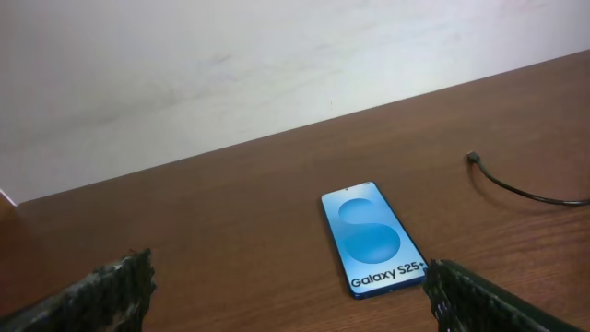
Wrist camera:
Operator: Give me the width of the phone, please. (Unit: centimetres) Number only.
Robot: 7.5
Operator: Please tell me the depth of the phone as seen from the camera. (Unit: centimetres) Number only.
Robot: 29.4
